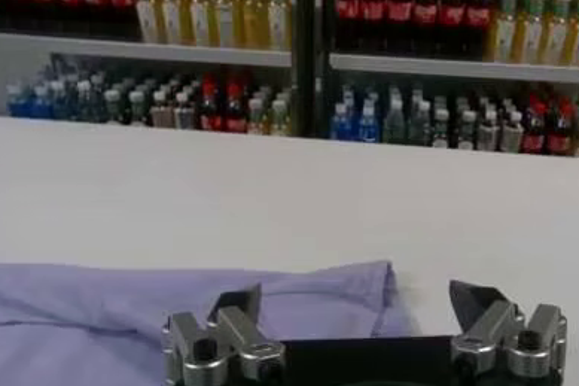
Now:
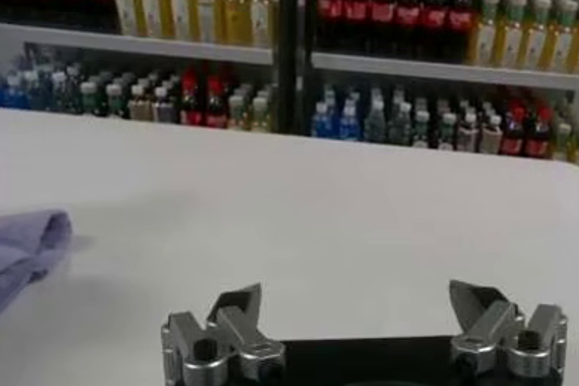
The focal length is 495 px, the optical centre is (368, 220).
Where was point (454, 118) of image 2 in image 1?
[474, 116]
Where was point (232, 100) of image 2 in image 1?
[252, 103]
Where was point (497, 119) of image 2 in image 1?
[518, 116]
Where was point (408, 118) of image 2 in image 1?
[427, 117]
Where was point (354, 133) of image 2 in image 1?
[374, 133]
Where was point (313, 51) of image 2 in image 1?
[331, 52]
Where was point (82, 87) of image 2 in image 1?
[106, 95]
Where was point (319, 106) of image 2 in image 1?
[338, 107]
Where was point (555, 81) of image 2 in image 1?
[577, 75]
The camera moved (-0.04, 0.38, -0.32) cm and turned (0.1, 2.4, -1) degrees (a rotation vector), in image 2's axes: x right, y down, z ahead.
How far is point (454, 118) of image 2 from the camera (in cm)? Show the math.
In image 1: (474, 116)
Lens distortion: small
With the camera's turn undone = (474, 116) rotated by (-0.1, -2.4, 1) degrees = (454, 119)
Parallax in y = 119 - 118 = 1 px, too small to triangulate
Estimated depth ≈ 146.0 cm
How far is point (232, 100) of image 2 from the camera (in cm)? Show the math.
In image 1: (252, 103)
Lens distortion: small
With the camera's turn undone = (252, 103) rotated by (-0.1, -2.4, 1) degrees = (232, 100)
Parallax in x = 232 - 232 = 0 px, too small to triangulate
Estimated depth ≈ 143.7 cm
